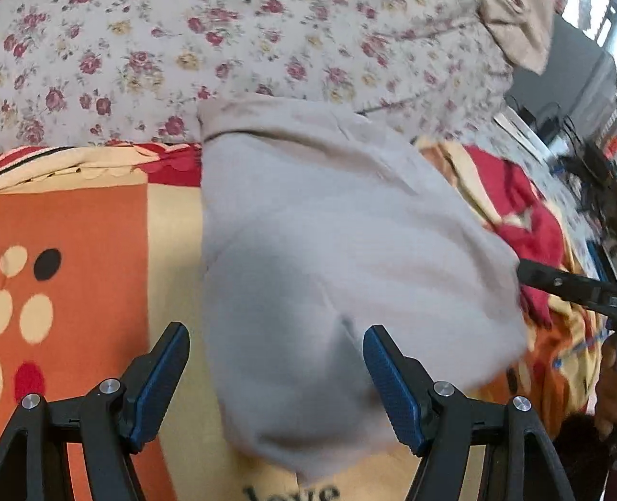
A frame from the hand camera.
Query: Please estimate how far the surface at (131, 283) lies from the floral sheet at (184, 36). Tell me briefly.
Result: Looks like 29.1 cm.
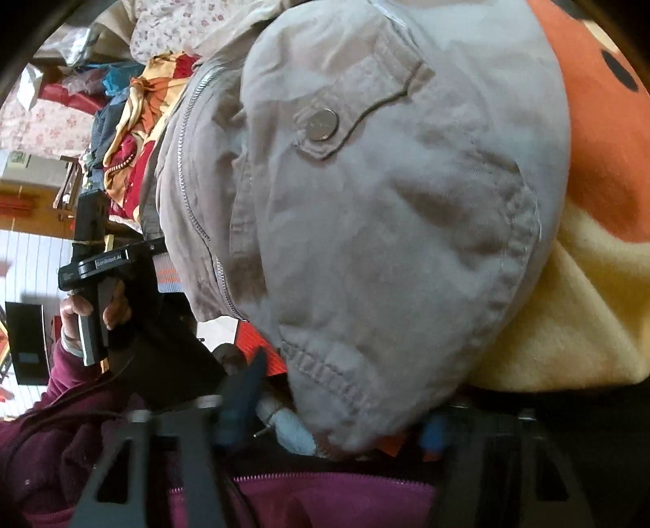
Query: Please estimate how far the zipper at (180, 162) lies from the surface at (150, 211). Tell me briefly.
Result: Looks like 17.7 cm.
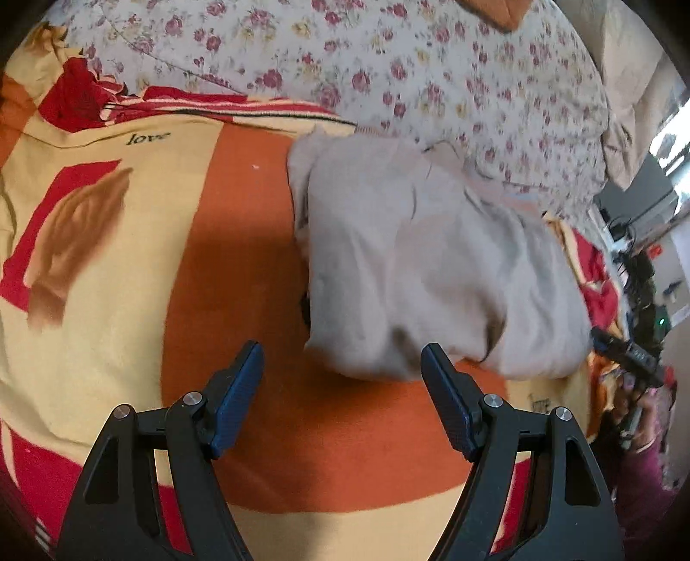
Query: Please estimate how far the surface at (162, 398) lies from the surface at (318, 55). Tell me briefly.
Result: Looks like 36.7 cm.
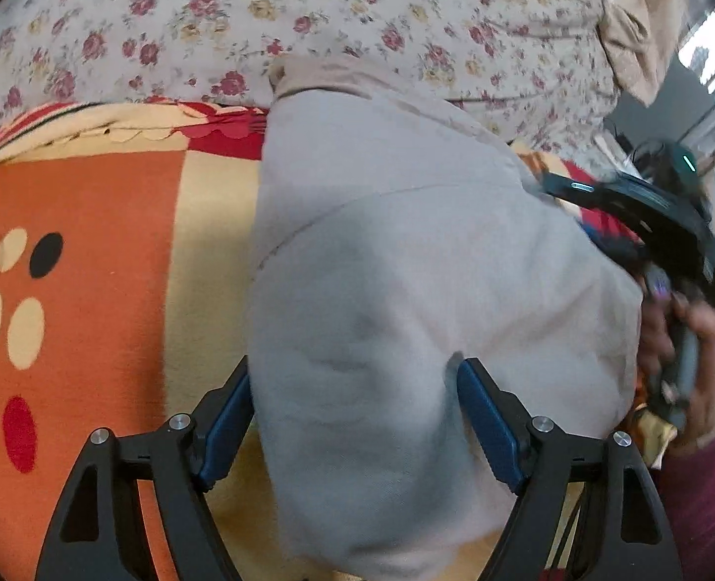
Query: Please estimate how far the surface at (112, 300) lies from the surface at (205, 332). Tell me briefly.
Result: Looks like 5.6 cm.
